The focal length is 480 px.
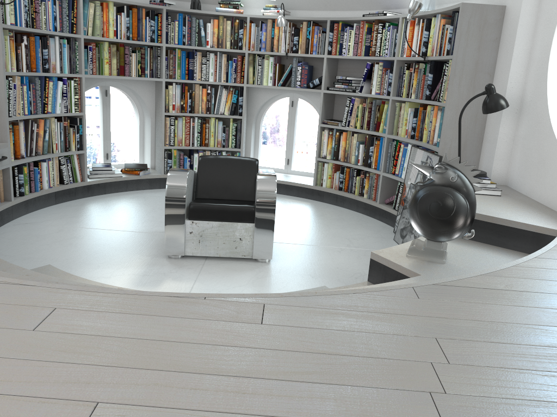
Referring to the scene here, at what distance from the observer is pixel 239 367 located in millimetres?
1210

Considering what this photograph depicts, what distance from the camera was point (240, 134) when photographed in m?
5.82

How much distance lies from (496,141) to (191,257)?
8.27 feet

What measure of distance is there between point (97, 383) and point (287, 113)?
93.4 feet

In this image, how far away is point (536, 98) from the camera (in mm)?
3429

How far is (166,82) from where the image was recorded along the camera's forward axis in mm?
5764

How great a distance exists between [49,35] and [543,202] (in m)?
4.51

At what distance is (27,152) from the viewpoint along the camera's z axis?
4.48m

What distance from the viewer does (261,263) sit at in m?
3.70

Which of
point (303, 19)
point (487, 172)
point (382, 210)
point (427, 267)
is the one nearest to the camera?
point (427, 267)

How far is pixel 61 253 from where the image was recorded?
11.9 ft

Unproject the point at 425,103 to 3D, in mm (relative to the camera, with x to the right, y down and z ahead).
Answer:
(1377, -848, 4529)

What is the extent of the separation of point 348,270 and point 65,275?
1985mm

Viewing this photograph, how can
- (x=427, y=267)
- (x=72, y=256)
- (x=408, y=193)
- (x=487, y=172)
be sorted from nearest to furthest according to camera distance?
(x=427, y=267), (x=72, y=256), (x=487, y=172), (x=408, y=193)

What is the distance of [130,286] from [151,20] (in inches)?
131

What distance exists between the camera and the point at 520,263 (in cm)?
209

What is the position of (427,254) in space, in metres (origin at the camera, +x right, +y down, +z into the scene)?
(0.78, 0.32, 2.52)

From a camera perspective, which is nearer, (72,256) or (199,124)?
(72,256)

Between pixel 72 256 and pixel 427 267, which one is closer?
pixel 427 267

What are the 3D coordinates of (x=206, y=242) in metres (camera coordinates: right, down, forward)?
(-0.54, 0.37, 3.64)

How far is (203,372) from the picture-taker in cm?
118

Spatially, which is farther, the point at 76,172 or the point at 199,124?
the point at 199,124

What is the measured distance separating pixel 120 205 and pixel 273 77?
2272 mm
